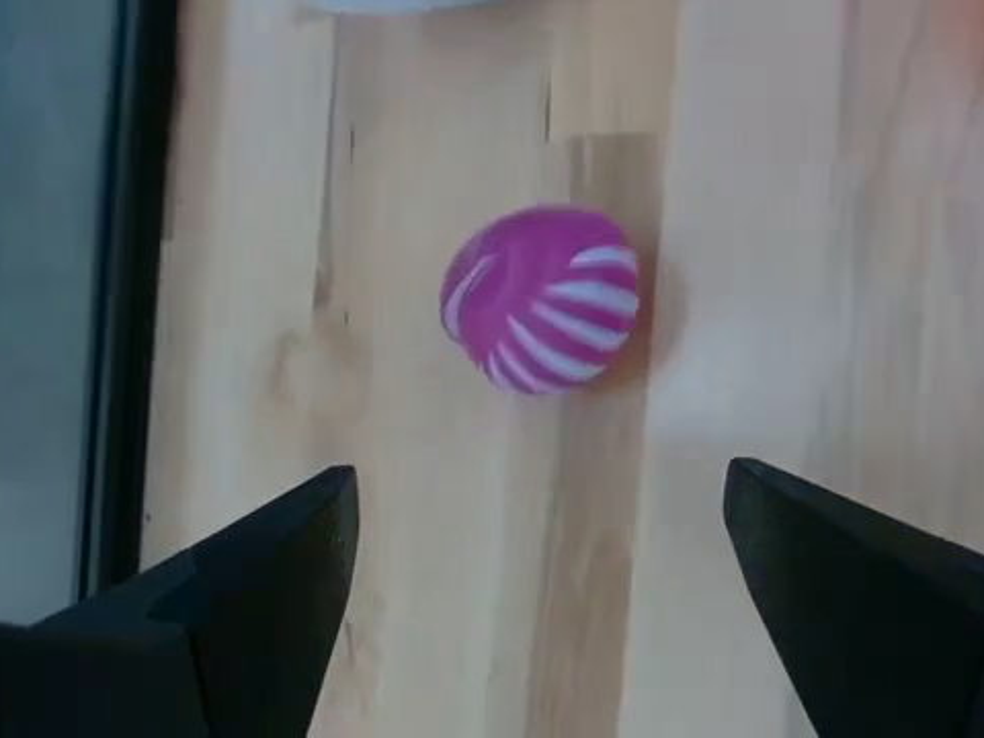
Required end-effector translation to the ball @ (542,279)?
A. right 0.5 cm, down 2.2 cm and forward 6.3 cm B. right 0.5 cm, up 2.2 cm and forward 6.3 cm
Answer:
B
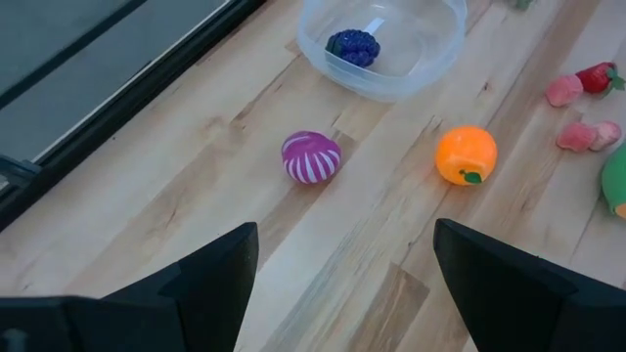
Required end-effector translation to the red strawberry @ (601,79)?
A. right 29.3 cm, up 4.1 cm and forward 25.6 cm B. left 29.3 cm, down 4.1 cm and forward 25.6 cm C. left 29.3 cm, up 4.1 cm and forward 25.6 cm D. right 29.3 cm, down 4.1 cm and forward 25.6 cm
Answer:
A
